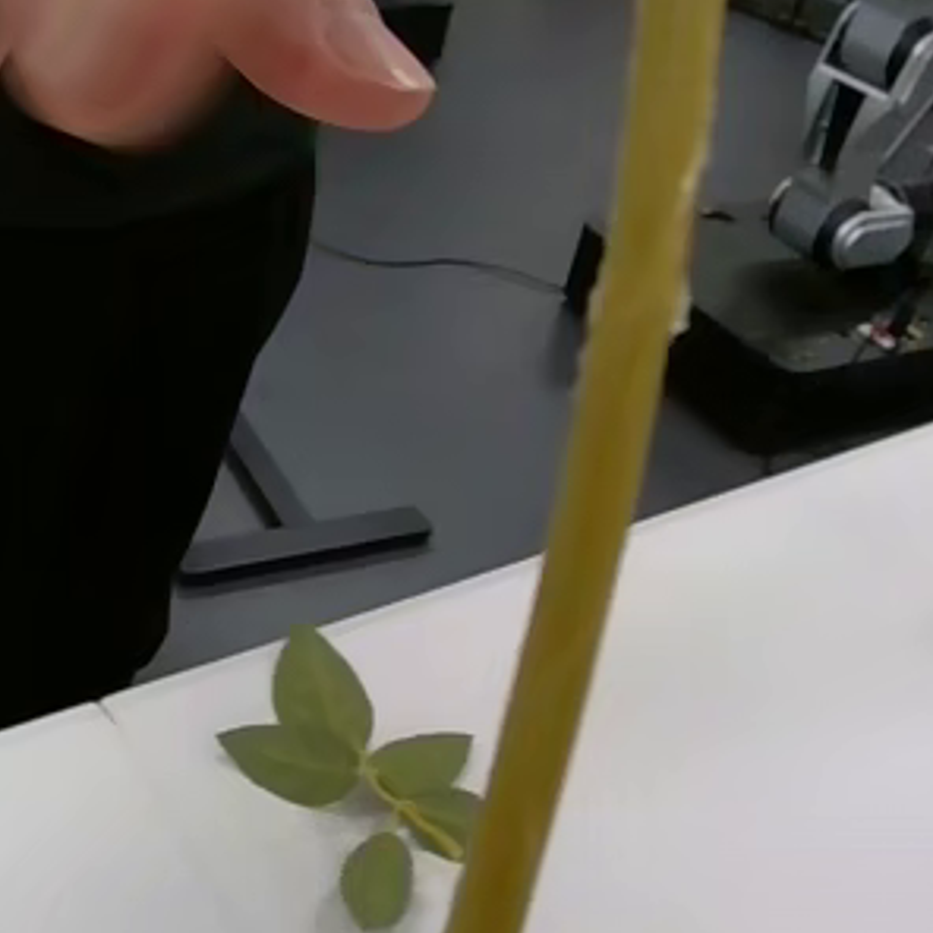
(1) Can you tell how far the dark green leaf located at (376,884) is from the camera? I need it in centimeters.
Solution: about 45.5 centimeters
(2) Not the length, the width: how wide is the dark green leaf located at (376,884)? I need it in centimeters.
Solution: about 2.7 centimeters
